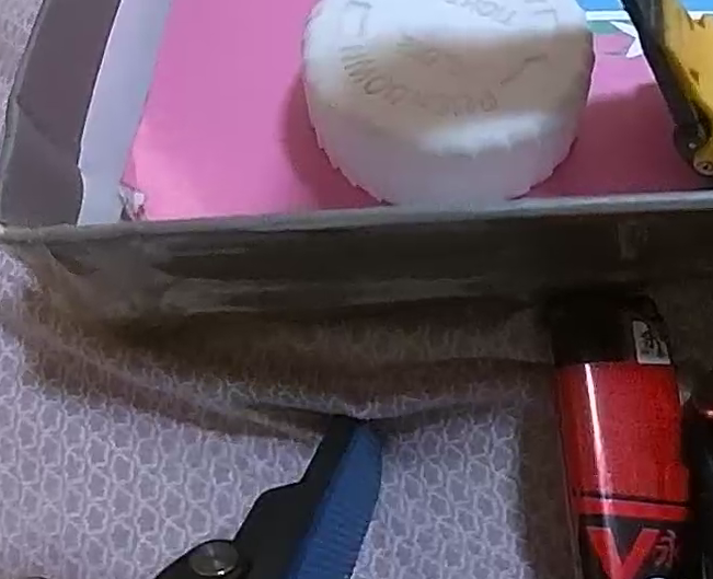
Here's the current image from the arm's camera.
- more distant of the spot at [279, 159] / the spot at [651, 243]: spot at [279, 159]
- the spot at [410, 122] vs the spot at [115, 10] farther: spot at [115, 10]
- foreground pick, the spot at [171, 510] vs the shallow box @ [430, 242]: shallow box @ [430, 242]
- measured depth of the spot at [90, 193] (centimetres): 10.7
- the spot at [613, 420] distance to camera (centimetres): 9.3
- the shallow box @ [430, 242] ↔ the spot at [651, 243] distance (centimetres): 3.0
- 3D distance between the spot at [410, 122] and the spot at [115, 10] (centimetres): 7.0
